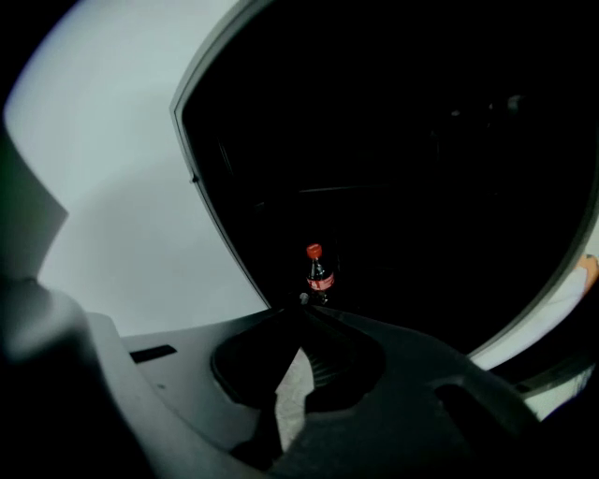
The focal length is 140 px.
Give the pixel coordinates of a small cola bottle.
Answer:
[318, 272]

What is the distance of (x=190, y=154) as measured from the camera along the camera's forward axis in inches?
4.86

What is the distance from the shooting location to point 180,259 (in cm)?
39.7
